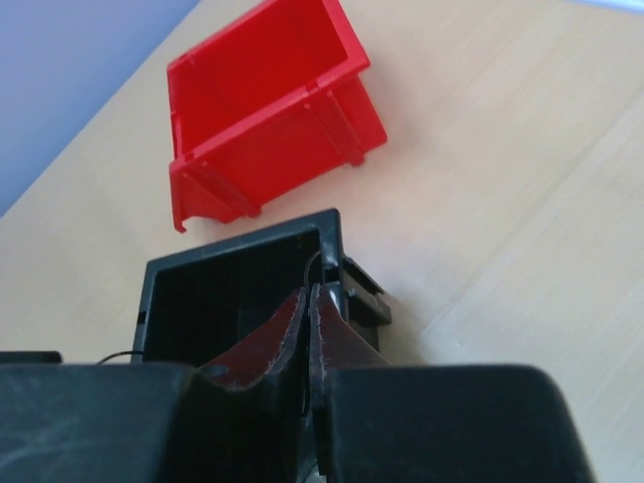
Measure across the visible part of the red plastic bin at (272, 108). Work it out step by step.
Physical size ≈ 12.8 cm
Edges: (217, 33), (293, 186)
Size in pixels = sqrt((293 - 217)^2 + (186 - 33)^2) = 171 px
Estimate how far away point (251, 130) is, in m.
0.239
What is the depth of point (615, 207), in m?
0.204
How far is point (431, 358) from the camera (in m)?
0.214
